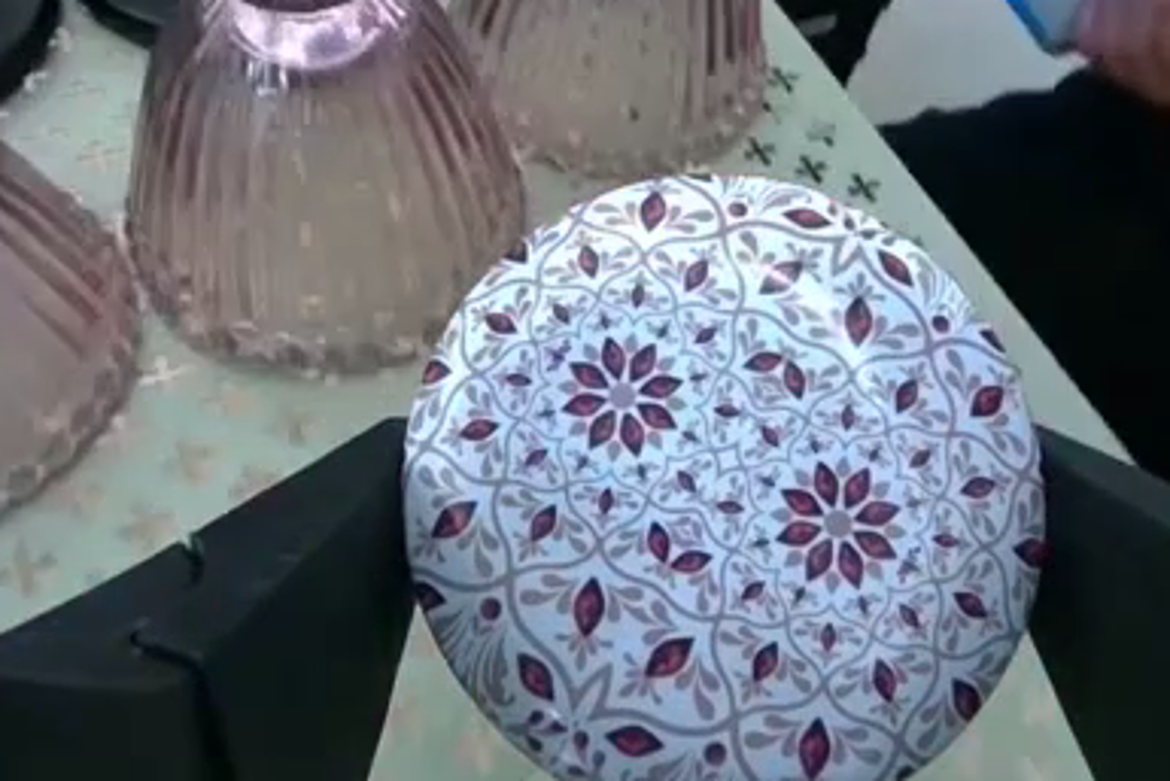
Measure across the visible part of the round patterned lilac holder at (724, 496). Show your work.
Actual size ≈ 5.9 cm
Edges: (405, 502), (1043, 502)
Size in pixels = 1043 − 405 = 638 px
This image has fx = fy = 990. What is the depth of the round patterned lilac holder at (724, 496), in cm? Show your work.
Distance = focal length × actual size / size in pixels = 990 × 5.9 / 638 = 9.2 cm
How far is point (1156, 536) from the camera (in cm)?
7.8
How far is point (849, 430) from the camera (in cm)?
8.9
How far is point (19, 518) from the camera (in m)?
0.139
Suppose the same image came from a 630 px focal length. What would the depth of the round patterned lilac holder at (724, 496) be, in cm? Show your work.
Distance = focal length × actual size / size in pixels = 630 × 5.9 / 638 = 5.8 cm
